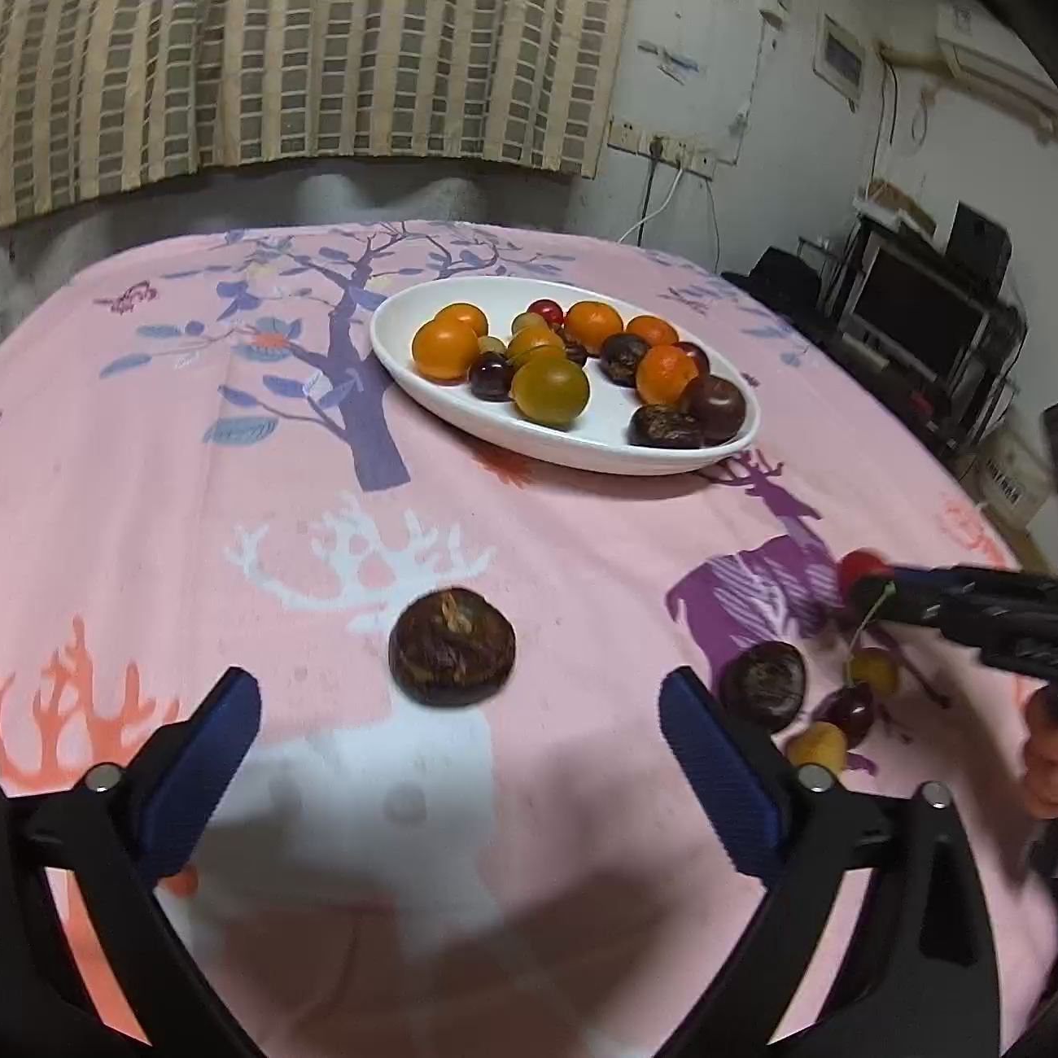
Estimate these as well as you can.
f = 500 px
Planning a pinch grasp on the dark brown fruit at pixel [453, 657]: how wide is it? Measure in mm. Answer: 41 millimetres
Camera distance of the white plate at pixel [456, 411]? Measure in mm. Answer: 225 millimetres
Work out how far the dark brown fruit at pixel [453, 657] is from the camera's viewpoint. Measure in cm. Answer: 15.0 centimetres
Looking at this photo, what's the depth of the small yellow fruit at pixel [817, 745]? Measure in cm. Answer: 13.5 centimetres
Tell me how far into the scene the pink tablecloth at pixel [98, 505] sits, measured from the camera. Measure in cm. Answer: 19.1 centimetres
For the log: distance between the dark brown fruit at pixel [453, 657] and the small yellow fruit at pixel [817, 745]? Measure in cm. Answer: 13.8 centimetres
